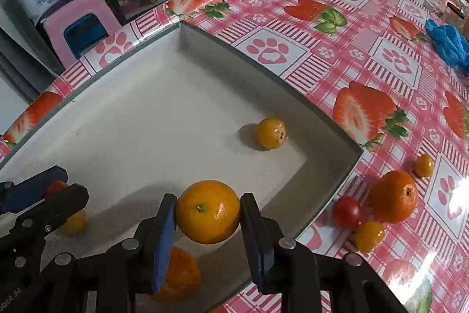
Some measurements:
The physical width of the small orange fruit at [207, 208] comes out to 3.1 centimetres.
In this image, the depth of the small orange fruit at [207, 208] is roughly 10.0 centimetres.
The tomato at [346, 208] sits 13.0 centimetres from the camera.
